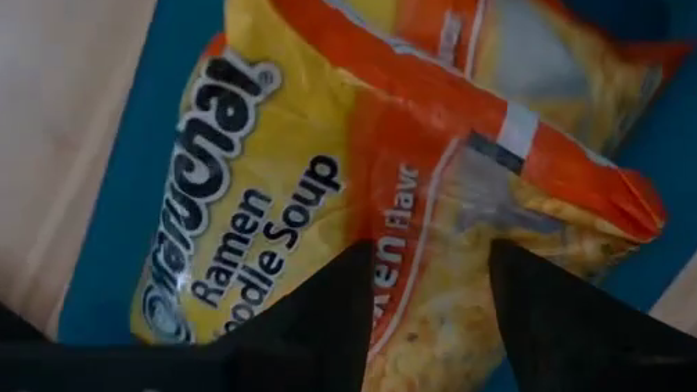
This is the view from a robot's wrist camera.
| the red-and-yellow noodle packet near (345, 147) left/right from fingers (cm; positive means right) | -2.2 |
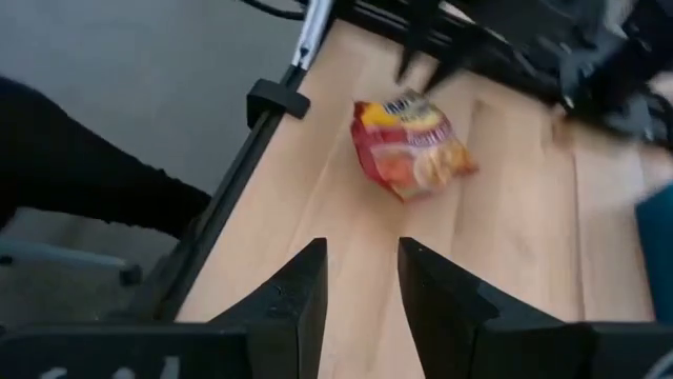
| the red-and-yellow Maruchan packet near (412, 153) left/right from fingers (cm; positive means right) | 5.7 |
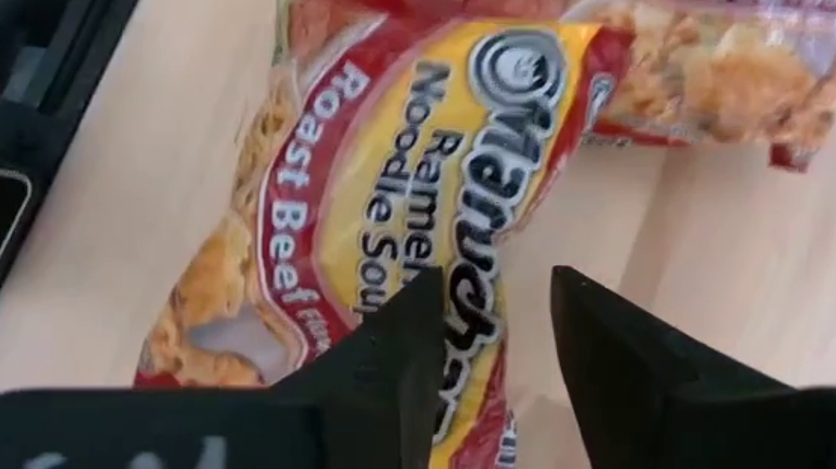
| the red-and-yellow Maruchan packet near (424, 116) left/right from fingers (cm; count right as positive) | -1.7 |
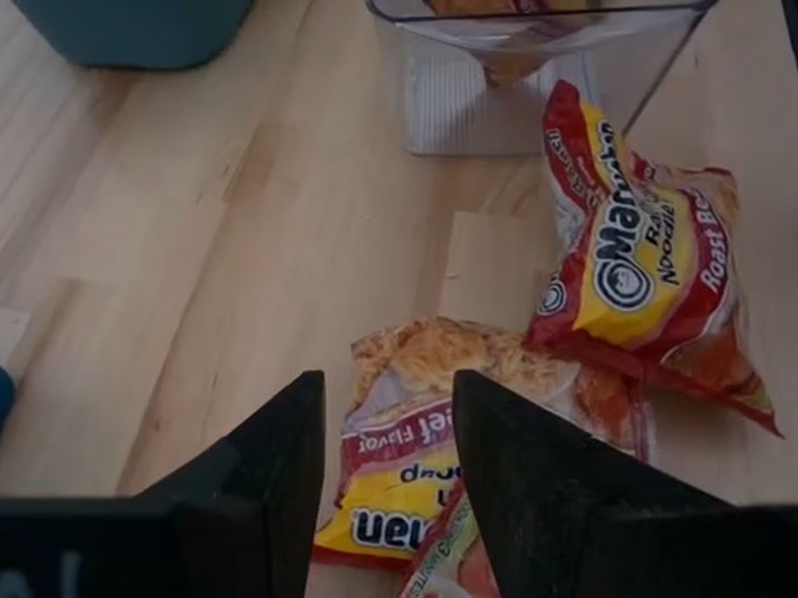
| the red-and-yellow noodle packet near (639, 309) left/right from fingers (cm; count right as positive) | 9.9 |
